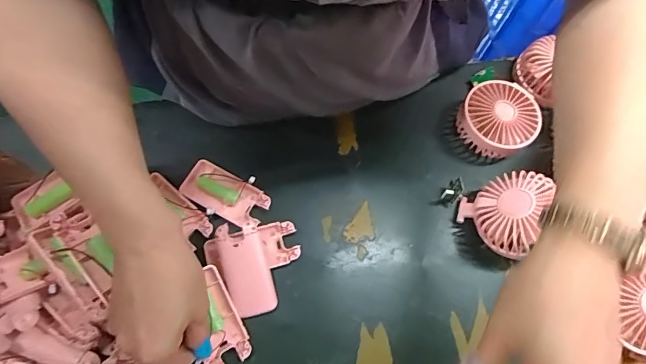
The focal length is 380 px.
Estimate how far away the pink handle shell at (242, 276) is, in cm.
38.2
